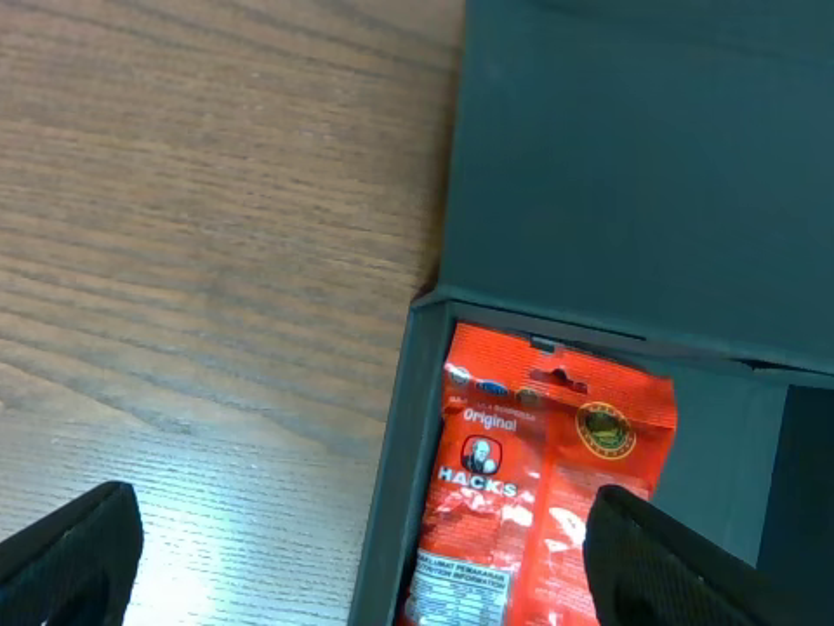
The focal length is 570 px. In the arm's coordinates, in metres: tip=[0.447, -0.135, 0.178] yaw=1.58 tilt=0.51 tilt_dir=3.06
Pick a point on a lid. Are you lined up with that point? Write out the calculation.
Lid: pixel (673, 211)
Spot straight below the gripper: (337, 401)
Gap right in the picture ≈ 0.138 m
Gap up in the picture ≈ 0.085 m
Picture right, in the arm's axes = (cos(yaw), sin(yaw)) = (cos(1.58), sin(1.58)) = (-0.009, 1.000)
Picture up, in the arm's axes = (-sin(yaw), cos(yaw)) = (-1.000, -0.009)
Move = gap right · picture right + gap up · picture up = 0.138 · (-0.009, 1.000) + 0.085 · (-1.000, -0.009) = (-0.086, 0.137) m
Goal = tip + move = (0.447, -0.135) + (-0.086, 0.137) = (0.361, 0.002) m
Distance to move = √((-0.086)² + 0.137²) = 0.162 m
Lined up (within 0.02 m)? 0.162 ≥ 0.02, so no
